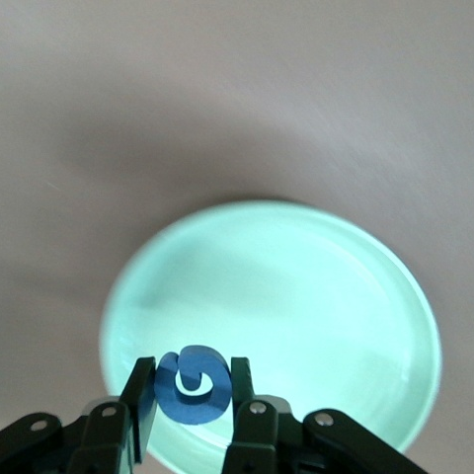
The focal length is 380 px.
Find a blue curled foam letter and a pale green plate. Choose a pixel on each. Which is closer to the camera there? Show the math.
Blue curled foam letter: at (197, 360), depth ≈ 14.4 cm
Pale green plate: at (276, 283), depth ≈ 22.8 cm
Comparison: 14.4 < 22.8
Answer: blue curled foam letter
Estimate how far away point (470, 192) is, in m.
0.207
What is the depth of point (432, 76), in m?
0.196
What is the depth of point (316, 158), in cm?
21.2
